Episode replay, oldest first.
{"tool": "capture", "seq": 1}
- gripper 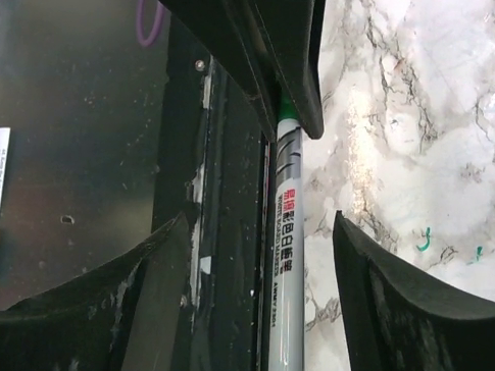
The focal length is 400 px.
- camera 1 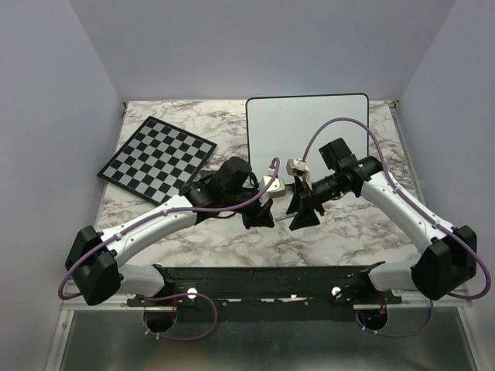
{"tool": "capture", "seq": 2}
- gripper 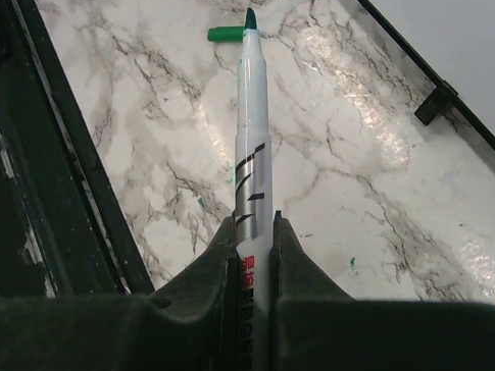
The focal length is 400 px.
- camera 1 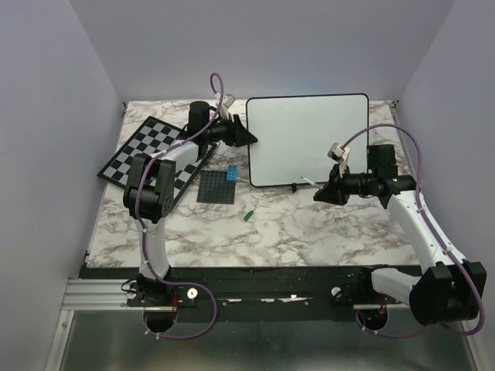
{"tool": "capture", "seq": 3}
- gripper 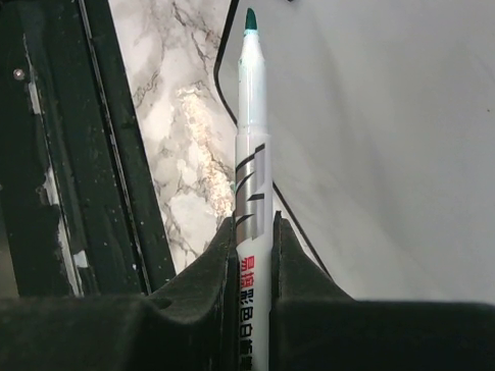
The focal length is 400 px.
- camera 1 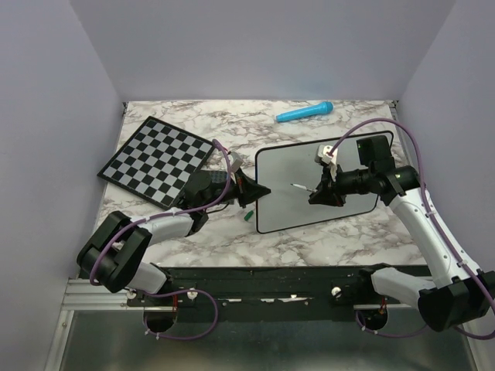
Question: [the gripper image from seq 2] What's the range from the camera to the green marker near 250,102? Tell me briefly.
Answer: About 10.7cm.

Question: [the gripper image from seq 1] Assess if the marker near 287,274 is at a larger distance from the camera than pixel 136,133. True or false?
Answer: False.

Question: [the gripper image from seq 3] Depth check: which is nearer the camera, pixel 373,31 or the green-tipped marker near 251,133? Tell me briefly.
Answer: The green-tipped marker near 251,133, I think.

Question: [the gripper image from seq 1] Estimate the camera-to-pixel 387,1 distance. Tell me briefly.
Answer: Pixel 387,1 sits about 33.3cm away.

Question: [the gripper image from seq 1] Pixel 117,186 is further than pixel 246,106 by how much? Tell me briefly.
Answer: Pixel 117,186 is farther by 6.8cm.

